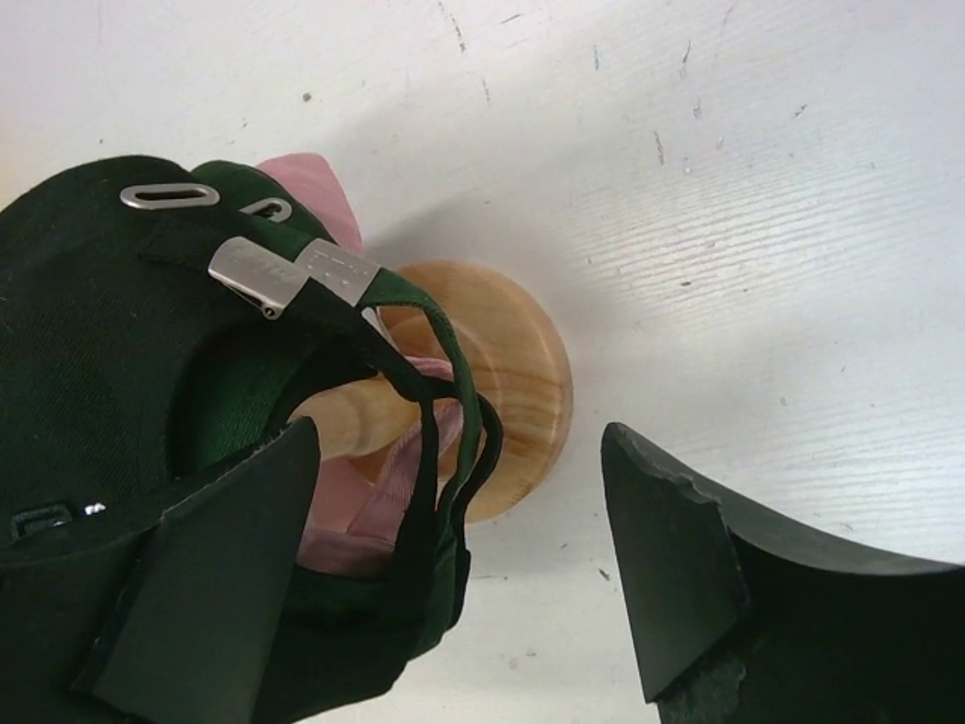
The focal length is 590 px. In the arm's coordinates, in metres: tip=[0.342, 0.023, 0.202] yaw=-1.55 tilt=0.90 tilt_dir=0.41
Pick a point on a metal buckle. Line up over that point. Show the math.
Metal buckle: at (148, 196)
Spot straight below the gripper: (493, 423)
Offset right in the image ~ -0.077 m
Offset up in the image ~ 0.061 m
Image right, in the arm's axes = (cos(yaw), sin(yaw)) = (cos(-1.55), sin(-1.55)) = (0.021, -1.000)
Image up, in the arm's axes = (-sin(yaw), cos(yaw)) = (1.000, 0.021)
Move = offset right * image right + offset up * image up = -0.077 * (0.021, -1.000) + 0.061 * (1.000, 0.021) = (0.059, 0.078) m
New position = tip + move = (0.342, 0.023) + (0.059, 0.078) = (0.401, 0.101) m
Length of the move = sqrt(0.059**2 + 0.078**2) = 0.098 m
Lined up before moving (within 0.02 m)? 0.098 >= 0.02, so no
